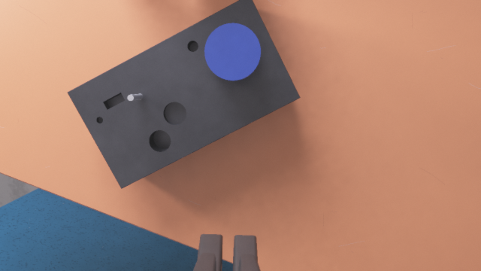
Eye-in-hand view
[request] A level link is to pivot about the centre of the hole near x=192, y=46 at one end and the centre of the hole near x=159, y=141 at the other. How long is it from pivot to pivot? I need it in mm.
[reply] 105
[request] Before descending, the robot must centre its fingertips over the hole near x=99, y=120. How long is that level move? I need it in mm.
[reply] 150
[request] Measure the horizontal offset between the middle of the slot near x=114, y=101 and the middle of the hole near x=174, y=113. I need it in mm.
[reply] 65
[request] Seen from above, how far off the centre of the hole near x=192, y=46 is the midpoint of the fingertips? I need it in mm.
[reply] 116
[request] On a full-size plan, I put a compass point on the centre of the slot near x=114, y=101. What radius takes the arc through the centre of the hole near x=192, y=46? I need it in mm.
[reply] 101
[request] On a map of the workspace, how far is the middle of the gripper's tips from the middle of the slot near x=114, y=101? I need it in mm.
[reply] 140
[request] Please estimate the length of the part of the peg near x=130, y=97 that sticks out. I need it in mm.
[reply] 35
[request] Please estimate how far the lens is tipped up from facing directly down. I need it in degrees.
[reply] 8
